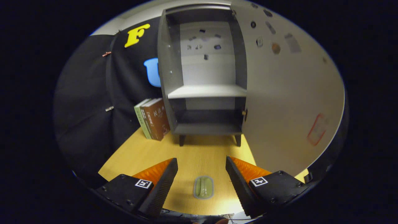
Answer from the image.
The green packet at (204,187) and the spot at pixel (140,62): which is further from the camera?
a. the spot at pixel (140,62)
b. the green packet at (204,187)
a
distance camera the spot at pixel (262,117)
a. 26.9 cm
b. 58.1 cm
a
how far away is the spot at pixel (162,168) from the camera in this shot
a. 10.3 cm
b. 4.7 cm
a
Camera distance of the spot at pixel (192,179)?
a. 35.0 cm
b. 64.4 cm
a
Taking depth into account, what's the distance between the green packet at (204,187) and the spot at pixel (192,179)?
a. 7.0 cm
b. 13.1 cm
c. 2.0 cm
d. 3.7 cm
a
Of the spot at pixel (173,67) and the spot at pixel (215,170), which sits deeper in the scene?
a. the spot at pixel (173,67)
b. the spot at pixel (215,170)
a
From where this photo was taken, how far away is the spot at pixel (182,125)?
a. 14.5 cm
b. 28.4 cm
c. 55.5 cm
c
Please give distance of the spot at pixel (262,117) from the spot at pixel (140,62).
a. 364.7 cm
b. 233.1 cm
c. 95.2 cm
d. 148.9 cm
c
